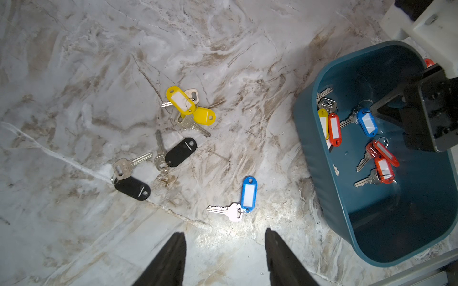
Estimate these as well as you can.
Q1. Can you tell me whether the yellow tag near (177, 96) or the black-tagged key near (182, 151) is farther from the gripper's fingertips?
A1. the yellow tag

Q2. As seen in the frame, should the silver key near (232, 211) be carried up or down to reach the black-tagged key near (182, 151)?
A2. up

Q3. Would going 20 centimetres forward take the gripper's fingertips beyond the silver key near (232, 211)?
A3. yes

